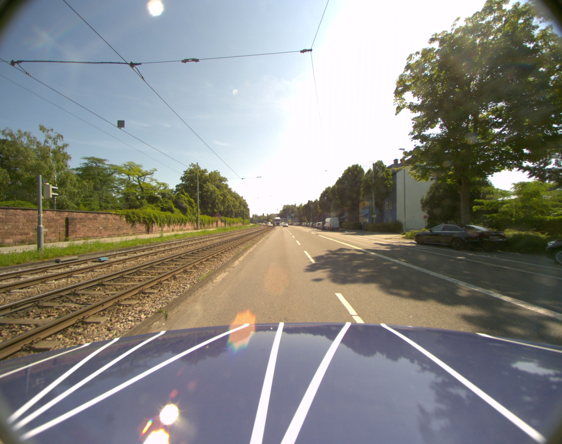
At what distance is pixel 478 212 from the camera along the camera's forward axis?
1764cm

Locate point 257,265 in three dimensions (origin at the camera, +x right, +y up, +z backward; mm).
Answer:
(-929, -1591, -7569)

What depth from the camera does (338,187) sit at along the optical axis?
4293 cm

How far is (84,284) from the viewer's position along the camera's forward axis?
5525 mm

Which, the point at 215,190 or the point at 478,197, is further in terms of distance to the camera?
the point at 215,190

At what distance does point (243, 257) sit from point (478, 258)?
1099 centimetres

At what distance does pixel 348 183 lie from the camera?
39.4m

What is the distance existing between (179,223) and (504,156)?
32875 mm

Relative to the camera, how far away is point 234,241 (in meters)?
17.6

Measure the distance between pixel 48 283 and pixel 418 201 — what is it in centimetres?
3760

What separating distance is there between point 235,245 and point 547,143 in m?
19.1

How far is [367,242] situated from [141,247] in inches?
621

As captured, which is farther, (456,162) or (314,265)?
(456,162)

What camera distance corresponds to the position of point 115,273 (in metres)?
6.70

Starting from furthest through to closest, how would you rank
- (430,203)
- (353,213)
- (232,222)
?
(232,222), (353,213), (430,203)

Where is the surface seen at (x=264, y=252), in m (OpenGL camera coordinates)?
(-0.96, -1.54, -10.87)

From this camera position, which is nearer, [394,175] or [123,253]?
[123,253]

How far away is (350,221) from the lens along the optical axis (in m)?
41.9

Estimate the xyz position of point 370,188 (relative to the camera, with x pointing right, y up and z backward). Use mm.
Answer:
(14260, 5736, -31911)

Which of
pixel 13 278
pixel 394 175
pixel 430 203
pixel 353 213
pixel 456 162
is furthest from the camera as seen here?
pixel 353 213

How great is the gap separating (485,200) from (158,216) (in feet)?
107

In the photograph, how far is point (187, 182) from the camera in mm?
55032

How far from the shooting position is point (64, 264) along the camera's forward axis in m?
7.66
